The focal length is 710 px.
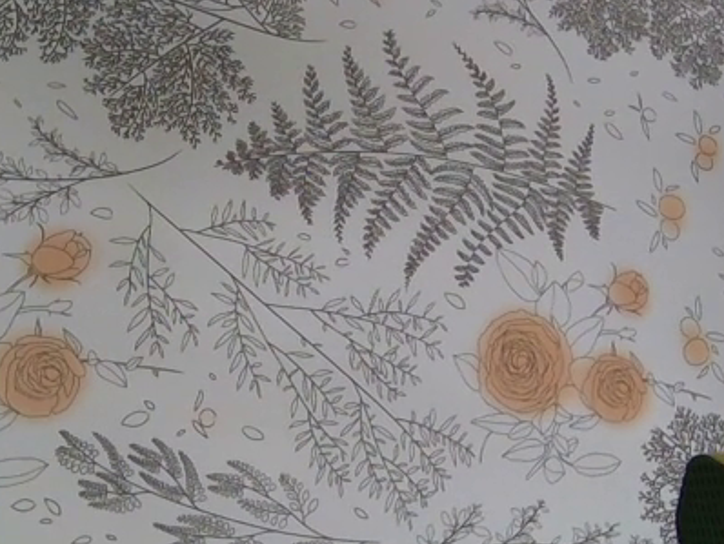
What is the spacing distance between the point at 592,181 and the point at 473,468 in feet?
0.419

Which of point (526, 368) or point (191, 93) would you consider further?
point (526, 368)

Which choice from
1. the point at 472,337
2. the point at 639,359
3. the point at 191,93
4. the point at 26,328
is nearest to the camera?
the point at 26,328

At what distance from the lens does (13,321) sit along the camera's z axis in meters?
0.226

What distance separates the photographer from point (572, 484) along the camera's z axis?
27.9cm

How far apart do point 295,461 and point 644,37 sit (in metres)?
0.238

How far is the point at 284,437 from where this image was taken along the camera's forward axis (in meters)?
0.248

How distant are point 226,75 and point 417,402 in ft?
0.461

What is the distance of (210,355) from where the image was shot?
244 millimetres

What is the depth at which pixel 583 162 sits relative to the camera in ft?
0.986

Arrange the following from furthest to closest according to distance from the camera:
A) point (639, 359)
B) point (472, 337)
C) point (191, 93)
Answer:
1. point (639, 359)
2. point (472, 337)
3. point (191, 93)

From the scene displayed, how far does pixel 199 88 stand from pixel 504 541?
0.200 meters

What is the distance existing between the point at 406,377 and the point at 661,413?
11.0cm

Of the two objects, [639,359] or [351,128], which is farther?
[639,359]

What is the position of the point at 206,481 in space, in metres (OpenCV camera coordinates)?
(-0.052, 0.070, 0.238)

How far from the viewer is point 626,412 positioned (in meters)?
0.290

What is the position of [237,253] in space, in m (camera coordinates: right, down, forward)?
(-0.045, -0.007, 0.252)

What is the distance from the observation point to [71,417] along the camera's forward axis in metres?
0.228

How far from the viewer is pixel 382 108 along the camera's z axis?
27.6 cm

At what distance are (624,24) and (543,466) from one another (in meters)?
0.195

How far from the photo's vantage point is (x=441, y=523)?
0.261 metres

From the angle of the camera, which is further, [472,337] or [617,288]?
[617,288]

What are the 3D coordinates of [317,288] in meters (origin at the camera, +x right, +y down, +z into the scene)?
(-0.016, 0.006, 0.259)
